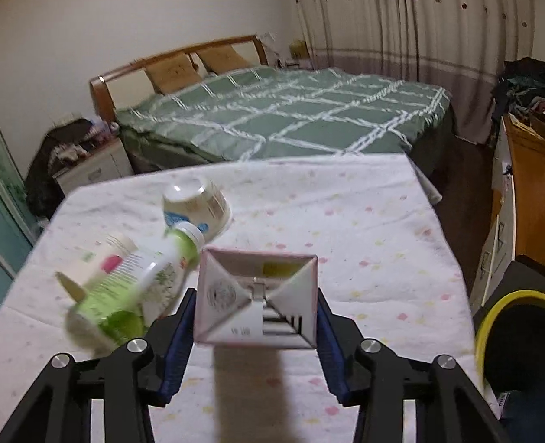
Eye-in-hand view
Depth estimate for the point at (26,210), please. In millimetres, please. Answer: Roughly 1339 mm from the viewpoint.
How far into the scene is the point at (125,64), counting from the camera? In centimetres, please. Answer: Close to 181.0 cm.
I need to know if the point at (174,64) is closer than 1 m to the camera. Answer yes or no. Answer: No
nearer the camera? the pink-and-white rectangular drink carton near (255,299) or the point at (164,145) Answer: The pink-and-white rectangular drink carton near (255,299) is closer.
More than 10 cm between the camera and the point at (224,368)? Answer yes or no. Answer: Yes
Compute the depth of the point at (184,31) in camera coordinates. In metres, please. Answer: 2.055 m or so.
